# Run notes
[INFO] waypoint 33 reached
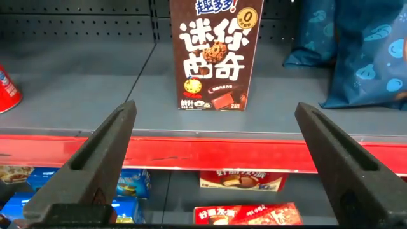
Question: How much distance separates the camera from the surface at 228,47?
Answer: In this image, the depth of the surface at 228,47 is roughly 0.242 m.

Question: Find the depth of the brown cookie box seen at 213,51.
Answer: The brown cookie box seen at 213,51 has a depth from the camera of 0.244 m.

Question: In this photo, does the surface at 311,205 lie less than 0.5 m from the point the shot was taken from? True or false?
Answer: False

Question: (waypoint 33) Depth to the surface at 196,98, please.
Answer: Seen from the camera, the surface at 196,98 lies at a depth of 0.285 m.

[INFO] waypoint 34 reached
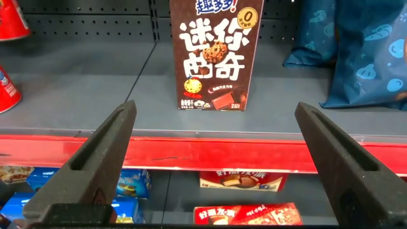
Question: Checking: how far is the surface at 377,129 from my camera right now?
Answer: The estimated depth of the surface at 377,129 from the camera is 0.257 m.

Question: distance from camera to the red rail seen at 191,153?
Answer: The range from the camera to the red rail seen at 191,153 is 0.252 m.

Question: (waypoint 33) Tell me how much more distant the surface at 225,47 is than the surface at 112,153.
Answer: Depth-wise, the surface at 225,47 exceeds the surface at 112,153 by 0.151 m.

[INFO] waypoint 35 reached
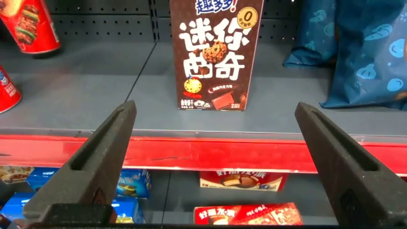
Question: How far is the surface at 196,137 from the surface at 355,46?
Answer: A string stretched from the surface at 196,137 to the surface at 355,46 would measure 0.240 m.

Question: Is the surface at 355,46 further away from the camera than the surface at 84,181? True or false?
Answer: True

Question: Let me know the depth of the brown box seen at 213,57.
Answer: Looking through the camera, the brown box seen at 213,57 is about 0.248 m away.

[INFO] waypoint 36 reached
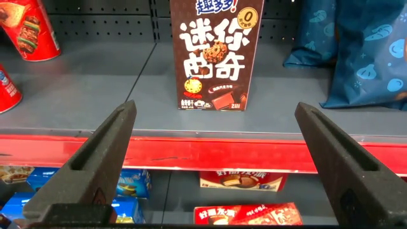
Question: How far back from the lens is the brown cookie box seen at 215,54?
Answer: The brown cookie box seen at 215,54 has a depth from the camera of 0.246 m.

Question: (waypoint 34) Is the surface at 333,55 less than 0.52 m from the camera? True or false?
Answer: True

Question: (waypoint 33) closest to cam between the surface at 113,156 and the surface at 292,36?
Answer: Between the surface at 113,156 and the surface at 292,36, the one that comes first in depth is the surface at 113,156.

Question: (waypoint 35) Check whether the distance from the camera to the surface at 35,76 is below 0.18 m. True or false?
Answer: False

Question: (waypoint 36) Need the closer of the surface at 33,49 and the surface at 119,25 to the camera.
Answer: Checking the surface at 33,49 against the surface at 119,25, the one with less depth is the surface at 33,49.

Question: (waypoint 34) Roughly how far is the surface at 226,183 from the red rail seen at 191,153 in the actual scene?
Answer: Between the surface at 226,183 and the red rail seen at 191,153, the distance is 0.416 m.

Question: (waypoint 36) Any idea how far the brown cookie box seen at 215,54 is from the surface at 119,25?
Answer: In the real scene, the brown cookie box seen at 215,54 and the surface at 119,25 are separated by 0.319 m, point to point.

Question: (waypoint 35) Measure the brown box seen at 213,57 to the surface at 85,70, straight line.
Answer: The distance of the brown box seen at 213,57 from the surface at 85,70 is about 0.258 m.

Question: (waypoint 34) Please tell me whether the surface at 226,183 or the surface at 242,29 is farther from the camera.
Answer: Of the surface at 226,183 and the surface at 242,29, the camera is farther from the surface at 226,183.

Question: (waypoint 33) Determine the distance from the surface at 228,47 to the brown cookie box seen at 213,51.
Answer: The vector from the surface at 228,47 to the brown cookie box seen at 213,51 has a length of 0.018 m.

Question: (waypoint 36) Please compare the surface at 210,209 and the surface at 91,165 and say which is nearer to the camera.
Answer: From the camera's viewpoint, the closer of the surface at 210,209 and the surface at 91,165 is the surface at 91,165.

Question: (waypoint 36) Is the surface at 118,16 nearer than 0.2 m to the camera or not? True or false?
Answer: False

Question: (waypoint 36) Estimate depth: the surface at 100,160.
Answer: Looking through the camera, the surface at 100,160 is about 0.080 m away.

